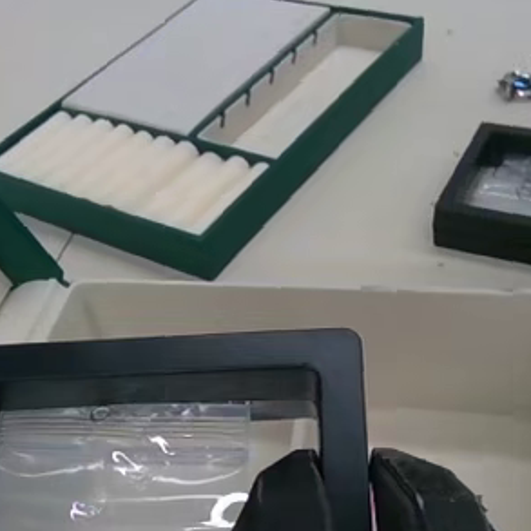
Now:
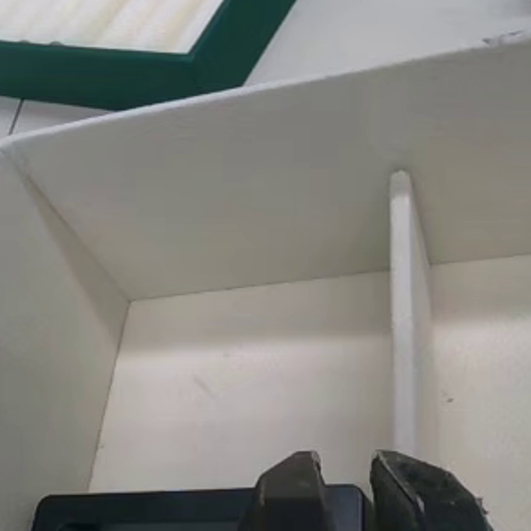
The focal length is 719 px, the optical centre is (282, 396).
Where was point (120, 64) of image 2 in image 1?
[152, 232]
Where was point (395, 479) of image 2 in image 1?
on the gripper
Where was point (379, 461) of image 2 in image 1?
on the gripper
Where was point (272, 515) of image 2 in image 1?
on the gripper
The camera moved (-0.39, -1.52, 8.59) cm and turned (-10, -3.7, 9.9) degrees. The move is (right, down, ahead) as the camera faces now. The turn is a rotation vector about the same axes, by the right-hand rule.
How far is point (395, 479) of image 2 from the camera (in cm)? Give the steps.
Same point in image 1: it moves with the camera, so can't triangulate
Depth by eye ≈ 8.3 cm
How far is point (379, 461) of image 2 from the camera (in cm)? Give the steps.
Same point in image 1: it moves with the camera, so can't triangulate
Depth by eye ≈ 9.1 cm
